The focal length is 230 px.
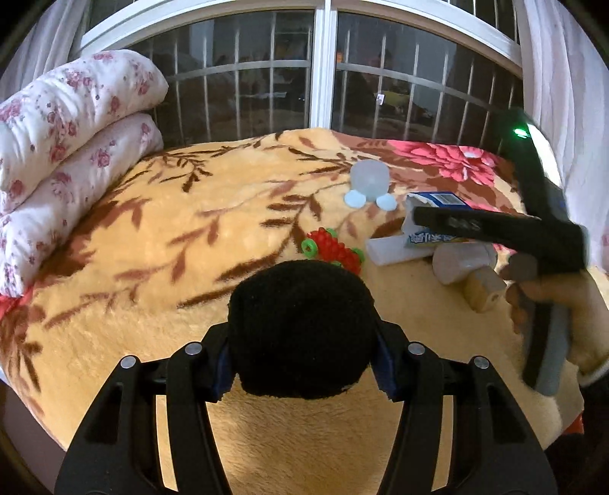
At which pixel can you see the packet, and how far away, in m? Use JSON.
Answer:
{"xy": [434, 200], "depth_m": 0.224}

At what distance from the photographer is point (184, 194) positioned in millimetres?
319

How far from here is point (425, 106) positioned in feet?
1.936

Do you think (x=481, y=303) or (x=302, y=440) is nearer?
(x=302, y=440)

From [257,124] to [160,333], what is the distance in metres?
0.691

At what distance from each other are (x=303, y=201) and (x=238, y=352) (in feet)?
0.876

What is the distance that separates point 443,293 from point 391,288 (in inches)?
2.47

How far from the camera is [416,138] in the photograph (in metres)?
0.667

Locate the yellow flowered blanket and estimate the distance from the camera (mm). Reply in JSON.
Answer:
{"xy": [152, 243], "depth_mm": 245}

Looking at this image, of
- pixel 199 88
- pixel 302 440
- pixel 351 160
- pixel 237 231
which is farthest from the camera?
pixel 199 88

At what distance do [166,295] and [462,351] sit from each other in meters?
0.267

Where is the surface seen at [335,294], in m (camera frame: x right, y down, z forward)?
(0.012, 0.019, 0.093)

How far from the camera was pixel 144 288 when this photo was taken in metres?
0.192

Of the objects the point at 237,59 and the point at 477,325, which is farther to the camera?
the point at 237,59

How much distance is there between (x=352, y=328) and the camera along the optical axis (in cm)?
8.4

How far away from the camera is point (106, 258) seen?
0.222 m

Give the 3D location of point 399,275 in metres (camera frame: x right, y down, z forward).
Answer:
(0.100, 0.029, 0.238)

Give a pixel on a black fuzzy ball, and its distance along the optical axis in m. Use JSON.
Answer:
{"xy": [300, 327], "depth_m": 0.078}

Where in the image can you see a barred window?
(324, 76)

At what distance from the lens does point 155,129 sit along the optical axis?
46.8 cm

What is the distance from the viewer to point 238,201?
1.025ft
